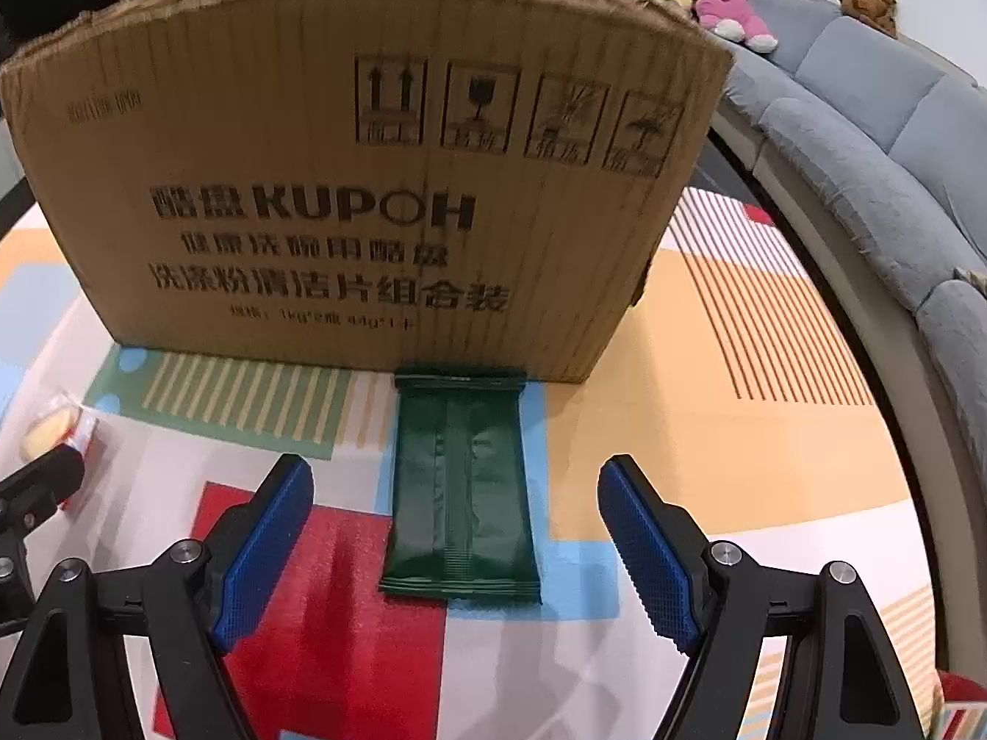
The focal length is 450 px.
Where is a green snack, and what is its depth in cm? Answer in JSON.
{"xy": [458, 539], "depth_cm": 14.1}
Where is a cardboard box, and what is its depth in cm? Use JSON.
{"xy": [397, 161], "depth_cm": 11.1}
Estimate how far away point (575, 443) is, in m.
0.18
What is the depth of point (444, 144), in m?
0.11
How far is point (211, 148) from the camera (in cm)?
10.5
